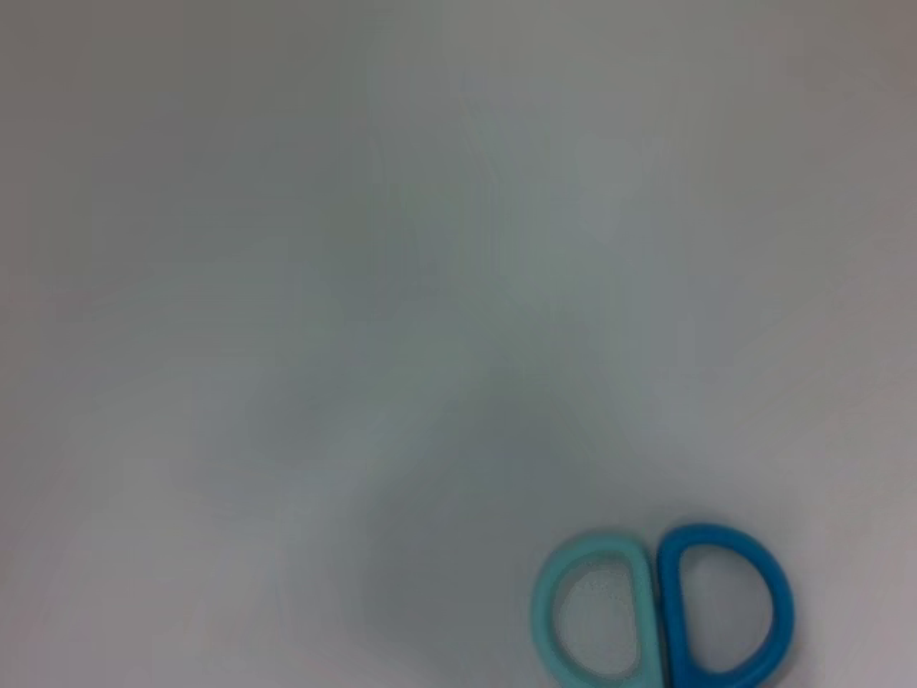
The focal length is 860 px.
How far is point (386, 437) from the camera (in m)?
0.193
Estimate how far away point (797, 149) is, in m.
0.194
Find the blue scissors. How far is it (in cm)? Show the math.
Pixel: (596, 548)
Endpoints: (661, 606), (793, 606)
Span in the image = 793 − 661 = 132 px
Actual span ≈ 2.7 cm
Distance from the camera = focal length × actual span ÷ span in the image = 860 × 2.7 ÷ 132 = 17.6 cm
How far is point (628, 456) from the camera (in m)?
0.191
